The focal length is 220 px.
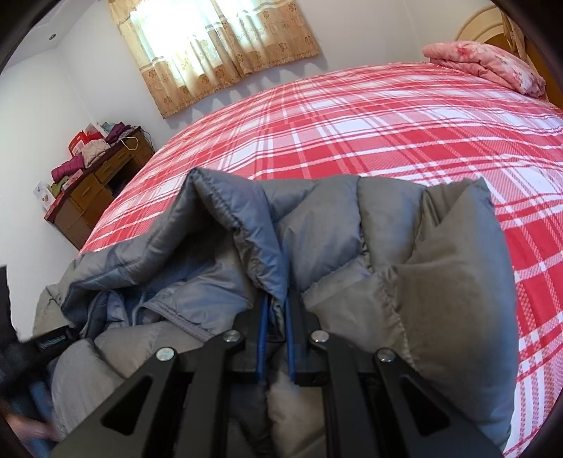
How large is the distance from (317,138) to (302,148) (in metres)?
0.028

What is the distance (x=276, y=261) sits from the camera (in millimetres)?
113

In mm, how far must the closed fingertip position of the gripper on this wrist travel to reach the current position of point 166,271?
85

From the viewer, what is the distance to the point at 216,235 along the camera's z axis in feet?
0.444

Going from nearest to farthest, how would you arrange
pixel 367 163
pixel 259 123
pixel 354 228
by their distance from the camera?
pixel 354 228, pixel 367 163, pixel 259 123

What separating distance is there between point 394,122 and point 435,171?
0.415 ft

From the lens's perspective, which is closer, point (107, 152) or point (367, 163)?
point (367, 163)

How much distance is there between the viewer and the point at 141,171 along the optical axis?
641 mm

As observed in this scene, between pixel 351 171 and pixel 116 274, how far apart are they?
236 millimetres

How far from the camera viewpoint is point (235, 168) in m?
0.283

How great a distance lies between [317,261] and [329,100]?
1.368ft

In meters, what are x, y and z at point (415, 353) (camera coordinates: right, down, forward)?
(0.058, 0.048, 0.067)

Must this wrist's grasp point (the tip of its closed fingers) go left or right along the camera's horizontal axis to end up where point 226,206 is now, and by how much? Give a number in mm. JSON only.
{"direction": "left", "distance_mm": 27}

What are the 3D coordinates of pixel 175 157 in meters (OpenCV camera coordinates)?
(-0.272, -0.221, 0.511)

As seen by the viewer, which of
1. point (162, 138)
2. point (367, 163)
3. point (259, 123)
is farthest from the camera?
point (162, 138)

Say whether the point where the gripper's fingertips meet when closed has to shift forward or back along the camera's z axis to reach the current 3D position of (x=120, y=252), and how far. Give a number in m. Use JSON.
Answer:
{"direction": "forward", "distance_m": 0.033}

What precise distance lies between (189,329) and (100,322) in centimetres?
13.0

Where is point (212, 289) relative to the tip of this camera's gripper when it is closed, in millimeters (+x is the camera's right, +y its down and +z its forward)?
(-41, -5, 0)

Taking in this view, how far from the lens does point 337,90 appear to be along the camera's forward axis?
1.452 feet

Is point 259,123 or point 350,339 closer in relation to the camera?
point 350,339

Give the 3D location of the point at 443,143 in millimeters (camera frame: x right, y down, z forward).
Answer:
(183, -104, 165)

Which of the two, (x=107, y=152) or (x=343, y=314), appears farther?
(x=107, y=152)

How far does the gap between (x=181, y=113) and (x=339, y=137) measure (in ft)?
6.626

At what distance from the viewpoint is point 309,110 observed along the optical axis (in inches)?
14.38

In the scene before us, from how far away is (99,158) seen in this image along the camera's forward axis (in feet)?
3.981

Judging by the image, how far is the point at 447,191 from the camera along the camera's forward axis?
104 mm

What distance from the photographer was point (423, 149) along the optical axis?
0.560 ft
